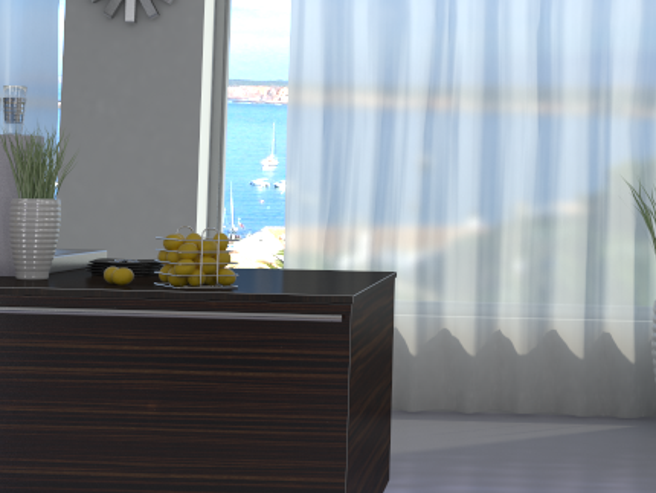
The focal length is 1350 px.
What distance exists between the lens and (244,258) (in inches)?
297

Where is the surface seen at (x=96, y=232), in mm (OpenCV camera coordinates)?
(-1208, -82, 7378)

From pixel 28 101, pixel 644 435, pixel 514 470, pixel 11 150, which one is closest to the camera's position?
pixel 11 150

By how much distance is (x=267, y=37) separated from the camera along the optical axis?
750 centimetres

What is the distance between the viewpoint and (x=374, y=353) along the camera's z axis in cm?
445

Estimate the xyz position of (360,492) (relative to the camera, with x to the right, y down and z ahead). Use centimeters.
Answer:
(10, 74, 419)

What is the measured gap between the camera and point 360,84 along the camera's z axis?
7.24m

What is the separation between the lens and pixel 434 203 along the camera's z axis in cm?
719

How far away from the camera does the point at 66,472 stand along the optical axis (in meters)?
3.95

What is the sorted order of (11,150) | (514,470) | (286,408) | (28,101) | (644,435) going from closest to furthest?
(286,408), (11,150), (514,470), (644,435), (28,101)

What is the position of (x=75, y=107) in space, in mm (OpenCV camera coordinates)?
(-1332, -745, 7375)

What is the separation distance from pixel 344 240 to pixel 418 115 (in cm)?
78

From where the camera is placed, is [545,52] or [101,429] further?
[545,52]

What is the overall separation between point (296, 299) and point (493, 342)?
351 cm

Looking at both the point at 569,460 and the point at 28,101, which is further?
the point at 28,101

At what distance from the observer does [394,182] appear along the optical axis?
724 cm

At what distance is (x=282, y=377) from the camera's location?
385 centimetres

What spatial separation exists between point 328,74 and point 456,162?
83 centimetres

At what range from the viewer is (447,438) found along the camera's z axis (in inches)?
255

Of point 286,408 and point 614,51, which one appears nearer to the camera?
point 286,408

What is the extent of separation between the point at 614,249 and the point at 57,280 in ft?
11.9

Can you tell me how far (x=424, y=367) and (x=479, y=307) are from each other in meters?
0.43

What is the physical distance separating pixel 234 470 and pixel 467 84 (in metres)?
3.71
